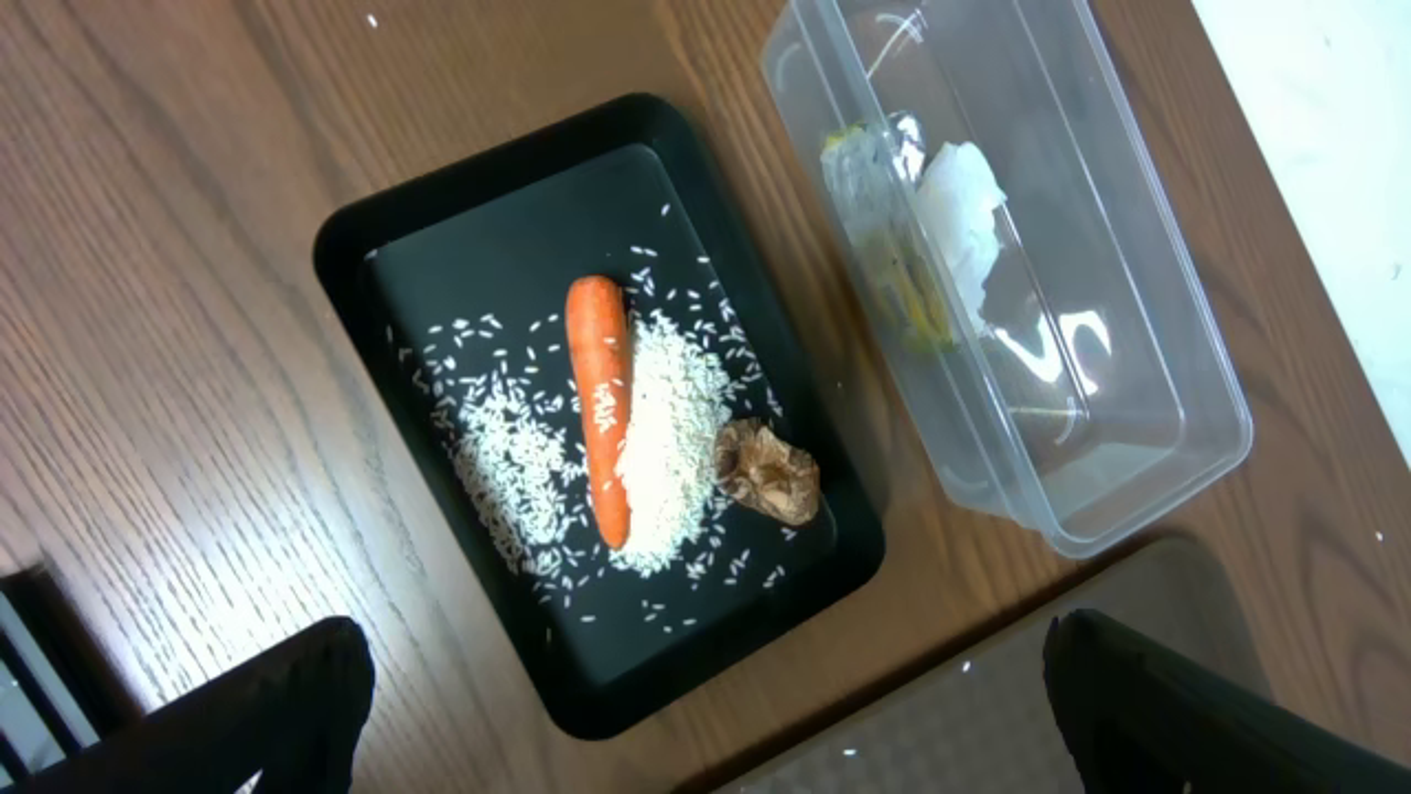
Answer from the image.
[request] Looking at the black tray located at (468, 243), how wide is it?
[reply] 0.198 m.
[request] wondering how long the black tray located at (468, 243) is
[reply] 0.285 m.
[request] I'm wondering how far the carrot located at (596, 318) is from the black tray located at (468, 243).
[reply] 0.078 m.
